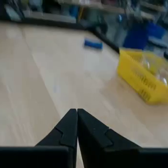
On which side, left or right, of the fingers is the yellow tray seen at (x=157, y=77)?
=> right
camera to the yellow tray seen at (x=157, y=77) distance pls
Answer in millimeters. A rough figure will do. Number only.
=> 323
